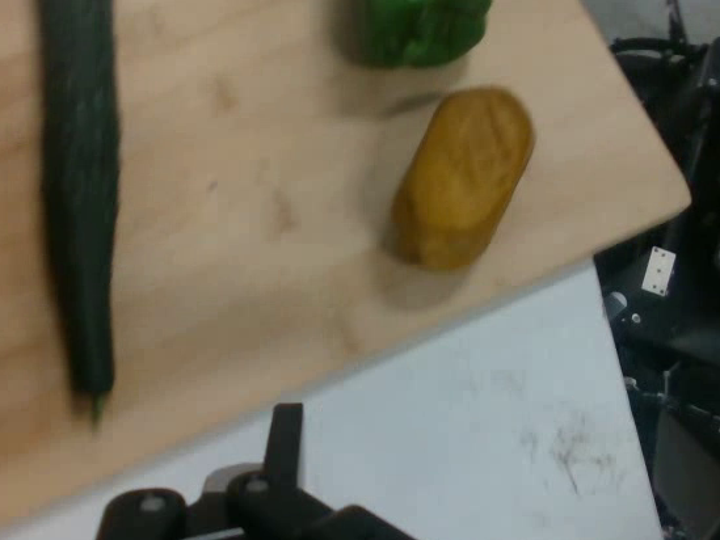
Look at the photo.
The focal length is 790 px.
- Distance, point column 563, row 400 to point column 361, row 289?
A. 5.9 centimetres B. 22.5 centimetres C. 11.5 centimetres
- C.
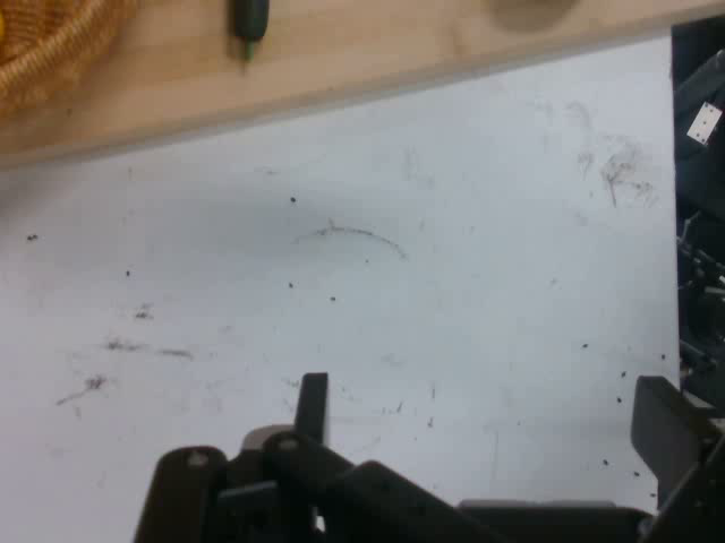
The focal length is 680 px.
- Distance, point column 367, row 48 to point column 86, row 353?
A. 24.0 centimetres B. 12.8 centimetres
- A.
